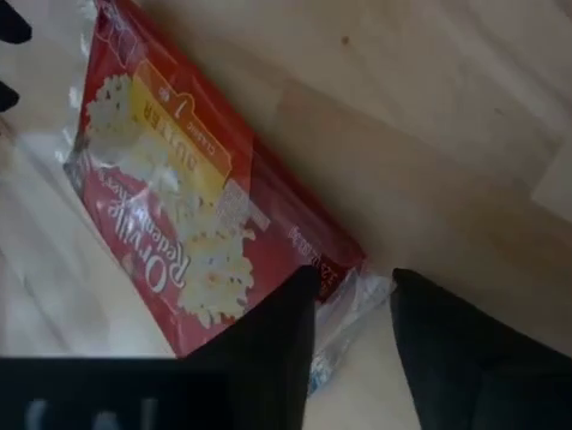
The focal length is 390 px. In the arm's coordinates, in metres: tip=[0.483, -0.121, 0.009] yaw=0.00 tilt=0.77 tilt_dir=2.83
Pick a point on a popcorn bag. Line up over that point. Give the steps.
Popcorn bag: pixel (214, 225)
Where the gripper would land: (378, 278)
Offset right in the picture ≈ -0.051 m
Offset up in the picture ≈ 0.014 m
Picture right, in the arm's axes = (cos(yaw), sin(yaw)) = (cos(0.00), sin(0.00)) = (1.000, 0.000)
Picture up, in the arm's axes = (-sin(yaw), cos(yaw)) = (0.000, 1.000)
Move = offset right · picture right + offset up · picture up = -0.051 · (1.000, 0.000) + 0.014 · (0.000, 1.000) = (-0.051, 0.014) m
New position = tip + move = (0.483, -0.121) + (-0.051, 0.014) = (0.432, -0.107) m
Length of the move = √((-0.051)² + 0.014²) = 0.053 m
Lined up already (within 0.02 m)? 0.053 ≥ 0.02, so no
